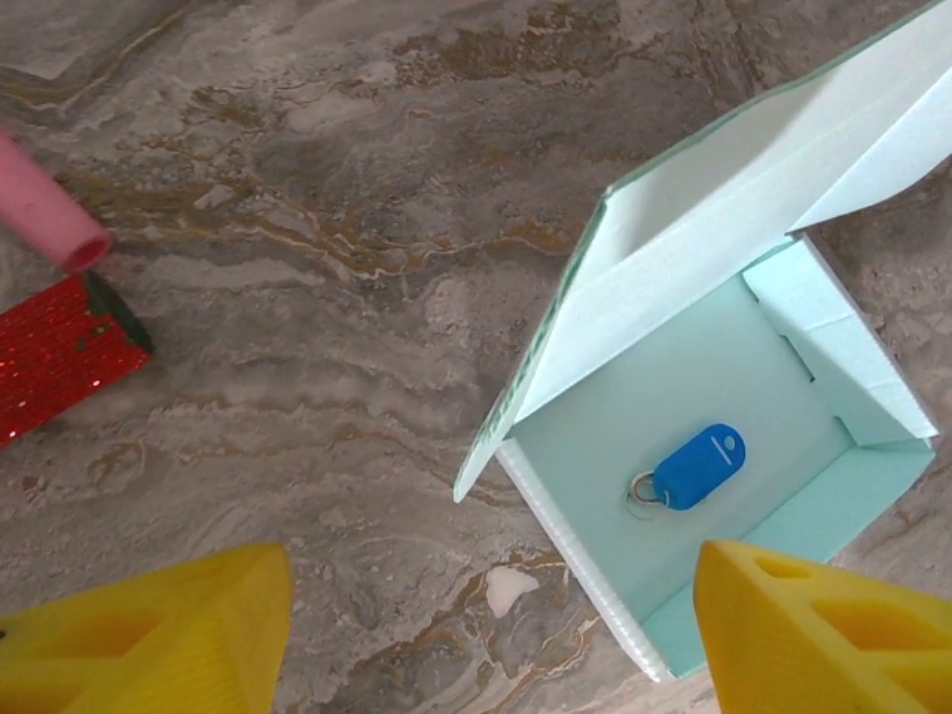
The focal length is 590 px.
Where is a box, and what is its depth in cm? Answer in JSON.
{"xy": [744, 374], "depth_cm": 27.0}
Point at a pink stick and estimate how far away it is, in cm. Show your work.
Position in the image: (45, 201)
Endpoints: (15, 231), (59, 186)
Span in pixels = √((59 - 15)² + (231 - 186)²) = 63 px
Actual span ≈ 2.2 cm
Distance from the camera = focal length · actual span / span in pixels = 590 · 2.2 / 63 = 20.6 cm
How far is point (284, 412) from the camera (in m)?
0.236
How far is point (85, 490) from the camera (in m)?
0.219
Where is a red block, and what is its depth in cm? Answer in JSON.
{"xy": [60, 350], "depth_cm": 19.3}
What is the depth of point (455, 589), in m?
0.235
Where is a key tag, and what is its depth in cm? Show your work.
Position in the image: (698, 466)
Endpoints: (647, 504), (741, 437)
Span in pixels = √((741 - 647)² + (504 - 437)²) = 115 px
Actual span ≈ 5.1 cm
Distance from the camera = focal length · actual span / span in pixels = 590 · 5.1 / 115 = 26.2 cm
